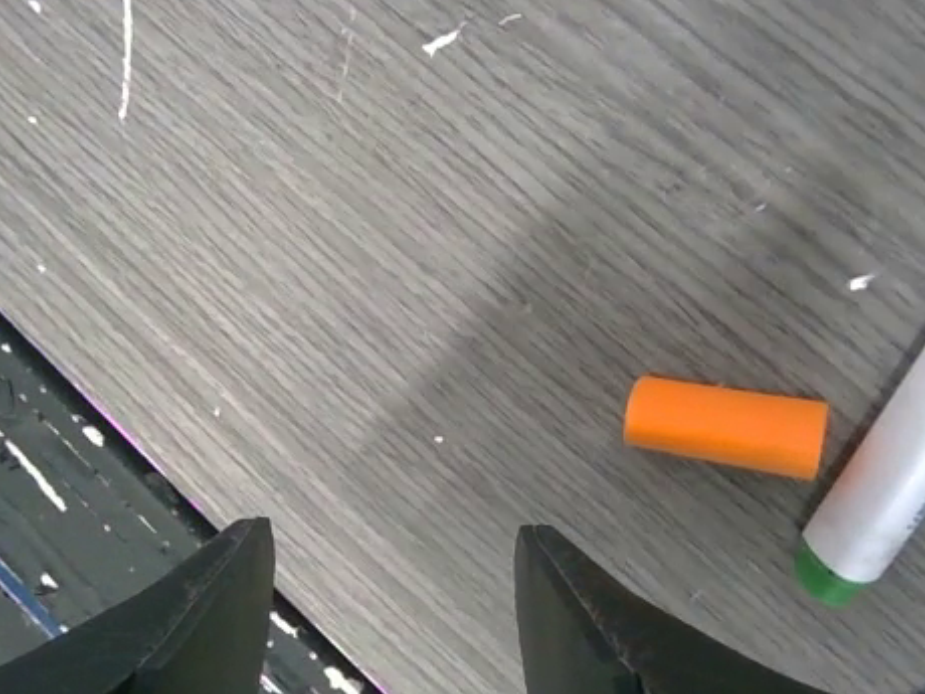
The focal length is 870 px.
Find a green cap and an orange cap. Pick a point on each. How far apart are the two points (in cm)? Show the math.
Green cap: pixel (833, 590), depth ≈ 13.9 cm
Orange cap: pixel (732, 427), depth ≈ 13.9 cm
Gap in the image plane ≈ 3.1 cm
Depth gap = 13.9 - 13.9 = 0.0 cm
Distance = √(gap in the image plane² + depth gap²) = √(3.1² + 0.0²) = 3.1 cm
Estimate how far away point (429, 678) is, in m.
0.189
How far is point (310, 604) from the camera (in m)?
0.197
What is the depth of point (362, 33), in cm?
15.3
